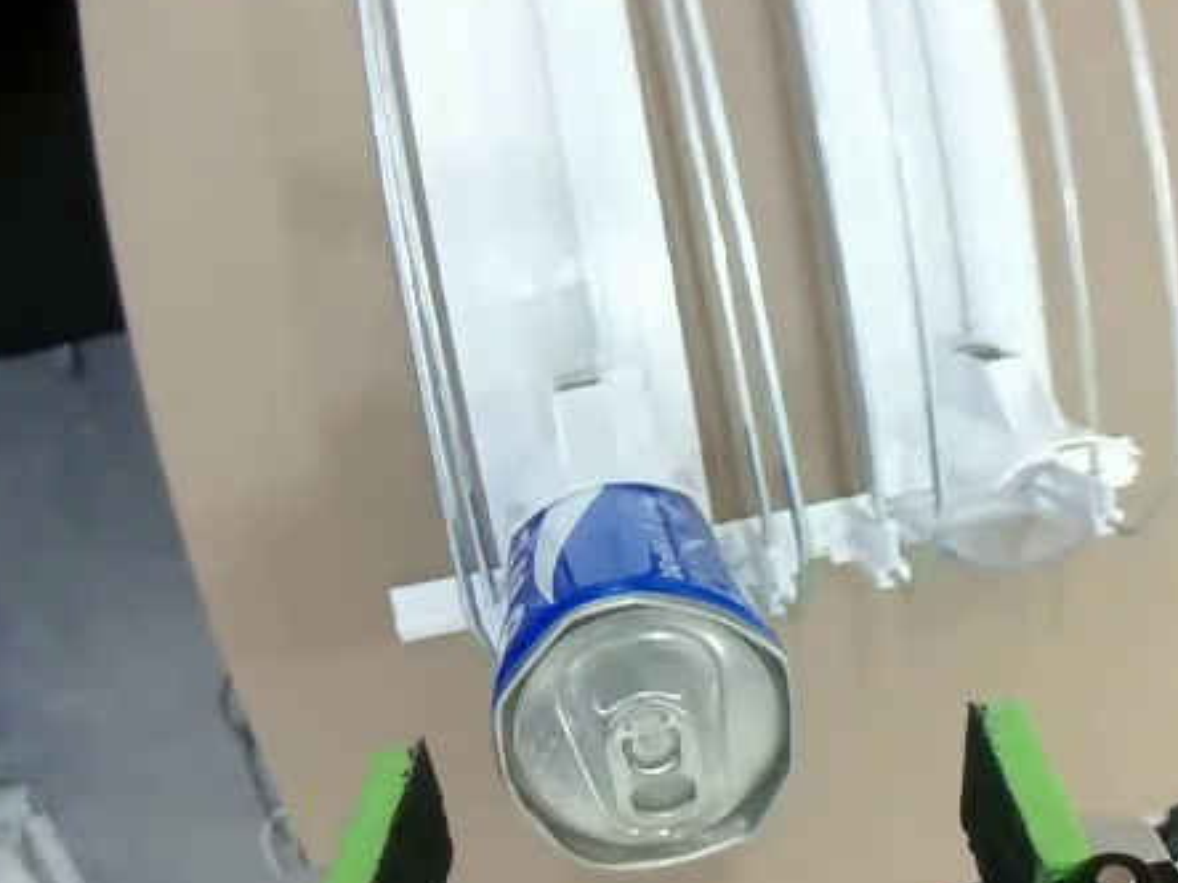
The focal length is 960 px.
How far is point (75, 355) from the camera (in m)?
1.096
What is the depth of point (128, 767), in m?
1.226
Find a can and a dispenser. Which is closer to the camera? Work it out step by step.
Can: pixel (636, 690), depth ~ 15.2 cm
Dispenser: pixel (583, 195), depth ~ 26.4 cm
Compare the depths: 15.2 < 26.4
Closer to the camera: can
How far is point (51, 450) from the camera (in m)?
1.116
